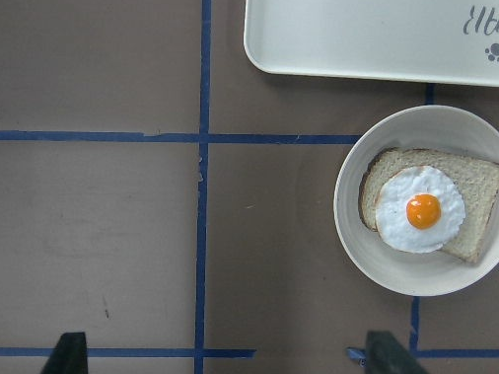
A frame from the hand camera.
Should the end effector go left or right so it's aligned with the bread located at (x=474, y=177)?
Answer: Right.
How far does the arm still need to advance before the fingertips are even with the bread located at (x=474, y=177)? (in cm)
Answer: Approximately 32.1cm.
